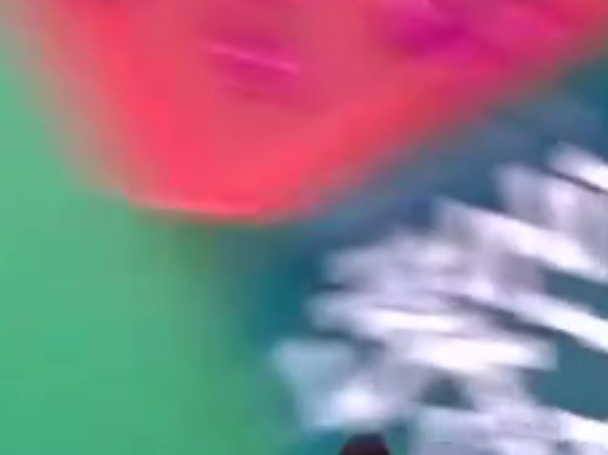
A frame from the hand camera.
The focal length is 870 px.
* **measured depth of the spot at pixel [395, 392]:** 225 millimetres
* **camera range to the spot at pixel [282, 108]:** 240 millimetres
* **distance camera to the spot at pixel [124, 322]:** 234 millimetres
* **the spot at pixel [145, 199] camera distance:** 240 millimetres
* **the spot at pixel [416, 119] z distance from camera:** 239 millimetres
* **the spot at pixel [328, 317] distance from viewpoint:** 230 millimetres
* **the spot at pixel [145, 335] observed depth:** 234 millimetres
